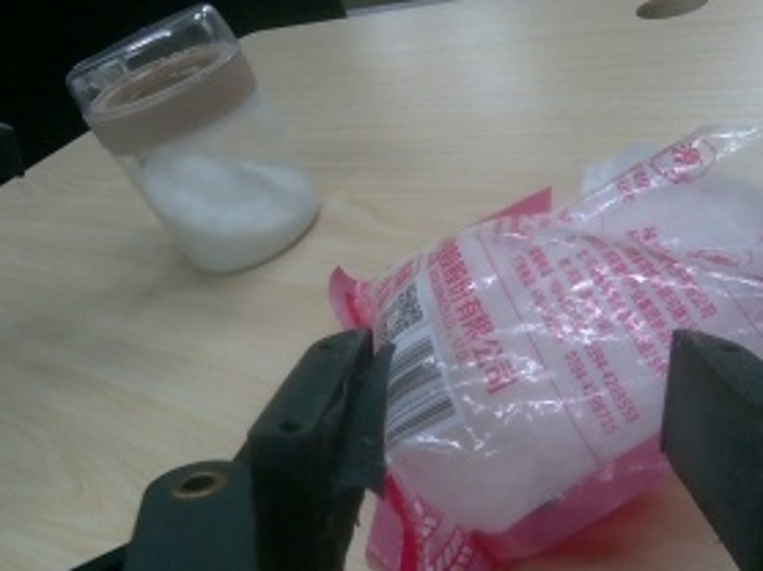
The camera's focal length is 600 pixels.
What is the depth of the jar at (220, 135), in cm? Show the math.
Real size ≈ 7.3 cm
Edges: (134, 182), (269, 109)
Apparent size = √((269 - 134)² + (182 - 109)²) = 153 px
Distance from the camera = focal length · real size / apparent size = 600 · 7.3 / 153 = 28.6 cm
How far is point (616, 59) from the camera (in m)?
0.381
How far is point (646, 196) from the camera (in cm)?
18.6
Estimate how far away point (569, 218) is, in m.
0.187
